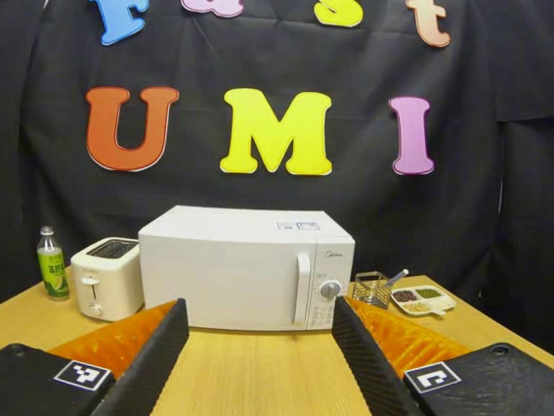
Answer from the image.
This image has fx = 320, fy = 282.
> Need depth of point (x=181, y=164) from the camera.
approx. 89.1 centimeters
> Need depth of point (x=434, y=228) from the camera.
approx. 97.8 centimeters
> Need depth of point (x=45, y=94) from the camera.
approx. 73.8 centimeters
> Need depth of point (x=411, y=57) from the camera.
approx. 91.5 centimeters
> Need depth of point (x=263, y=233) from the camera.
approx. 58.9 centimeters
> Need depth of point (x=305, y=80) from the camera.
approx. 91.8 centimeters
